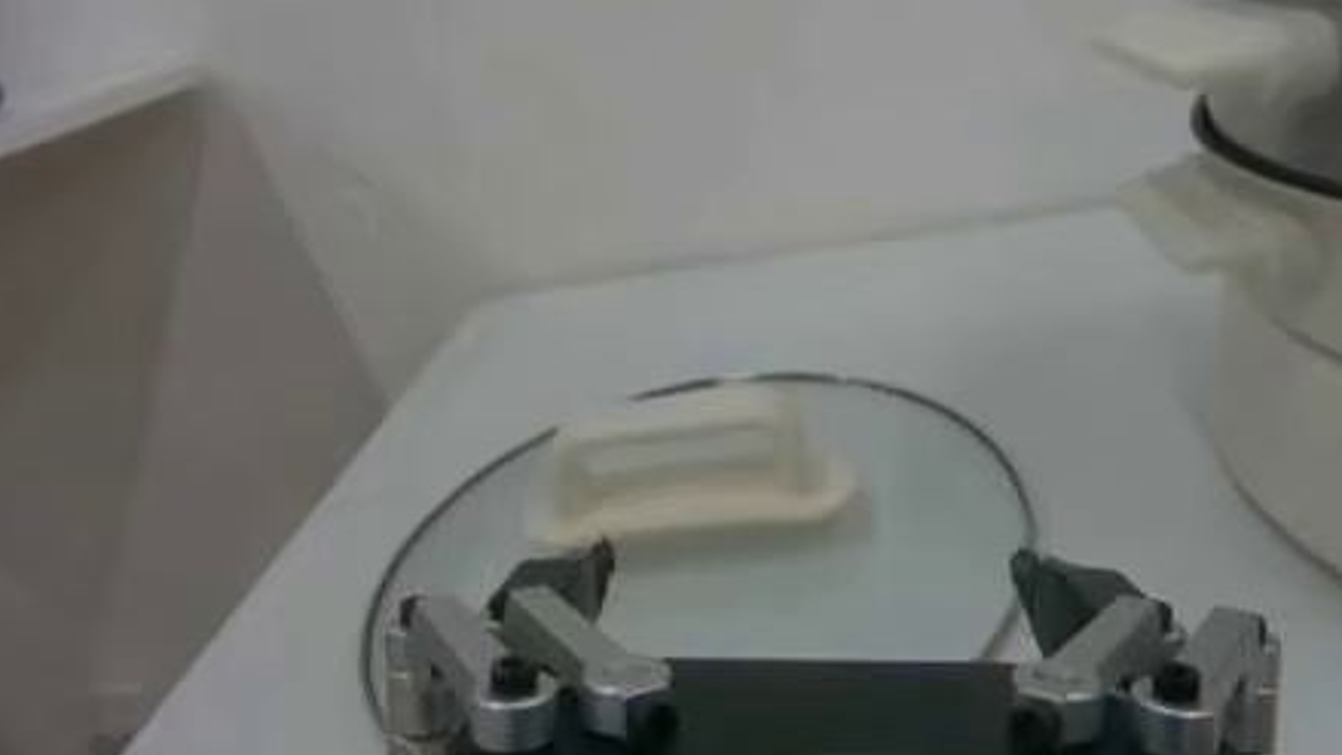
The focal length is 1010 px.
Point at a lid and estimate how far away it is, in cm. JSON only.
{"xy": [878, 582], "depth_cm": 39.7}
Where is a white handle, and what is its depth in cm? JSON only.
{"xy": [1239, 50], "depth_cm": 28.3}
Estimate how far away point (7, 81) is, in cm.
72.3
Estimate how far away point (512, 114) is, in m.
0.703
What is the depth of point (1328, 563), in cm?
35.0
